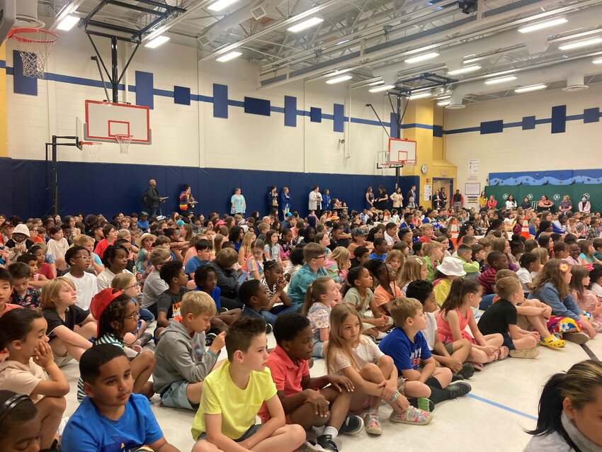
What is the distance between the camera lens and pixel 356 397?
3.06 meters

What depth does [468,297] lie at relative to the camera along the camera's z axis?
3.94 m

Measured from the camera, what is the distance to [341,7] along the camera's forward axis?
12961 mm

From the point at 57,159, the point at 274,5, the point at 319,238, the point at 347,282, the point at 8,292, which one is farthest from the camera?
the point at 57,159

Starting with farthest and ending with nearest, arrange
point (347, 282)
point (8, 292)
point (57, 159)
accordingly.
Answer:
point (57, 159), point (347, 282), point (8, 292)

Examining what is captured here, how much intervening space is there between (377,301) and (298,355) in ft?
7.01

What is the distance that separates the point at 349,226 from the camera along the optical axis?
38.8 feet

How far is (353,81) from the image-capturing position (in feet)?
65.7

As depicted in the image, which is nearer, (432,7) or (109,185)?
(432,7)

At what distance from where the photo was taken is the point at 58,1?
11586mm

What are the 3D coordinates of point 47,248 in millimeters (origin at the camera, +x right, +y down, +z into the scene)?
(-3978, 350, 6891)

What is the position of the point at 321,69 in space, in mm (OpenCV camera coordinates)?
(720, -5596, 15688)

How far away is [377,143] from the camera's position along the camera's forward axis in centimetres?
2148

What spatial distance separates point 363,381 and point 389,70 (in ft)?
50.3

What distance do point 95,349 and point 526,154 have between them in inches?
925

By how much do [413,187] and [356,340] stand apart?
1908cm

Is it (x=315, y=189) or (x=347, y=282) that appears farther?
(x=315, y=189)

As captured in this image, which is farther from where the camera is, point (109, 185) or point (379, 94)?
point (379, 94)

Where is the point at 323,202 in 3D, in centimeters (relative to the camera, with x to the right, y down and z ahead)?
(97, -100, 1909)

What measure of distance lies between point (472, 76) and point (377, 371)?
18879 mm

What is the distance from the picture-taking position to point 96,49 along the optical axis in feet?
43.1

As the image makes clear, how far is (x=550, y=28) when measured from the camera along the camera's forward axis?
11.8 metres

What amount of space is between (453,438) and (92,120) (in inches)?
464
